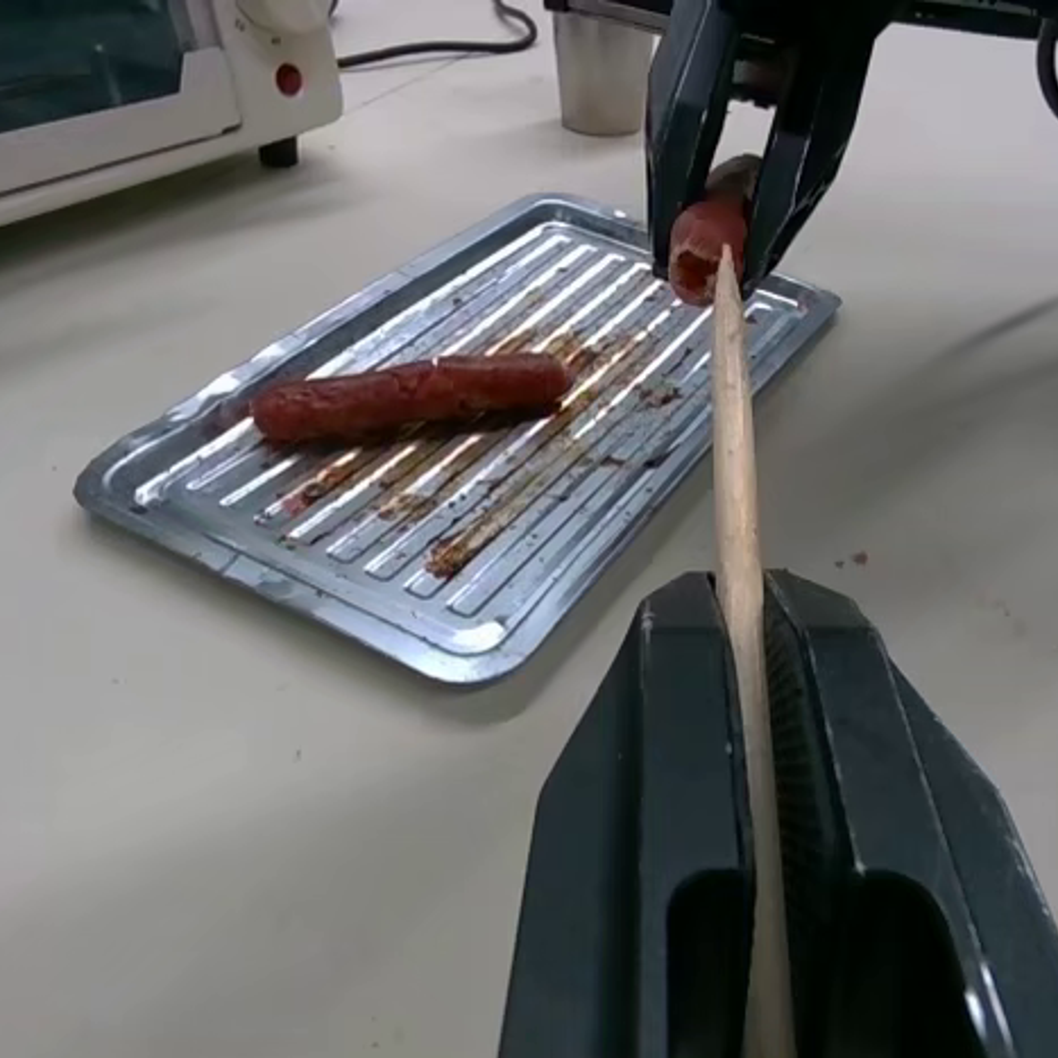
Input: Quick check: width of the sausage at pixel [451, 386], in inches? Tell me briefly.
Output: It's about 0.7 inches across.
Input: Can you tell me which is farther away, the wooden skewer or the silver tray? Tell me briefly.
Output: That would be the silver tray.
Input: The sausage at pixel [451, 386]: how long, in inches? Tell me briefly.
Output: That's around 3.8 inches.
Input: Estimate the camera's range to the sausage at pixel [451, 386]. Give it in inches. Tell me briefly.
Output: 10.7 inches.
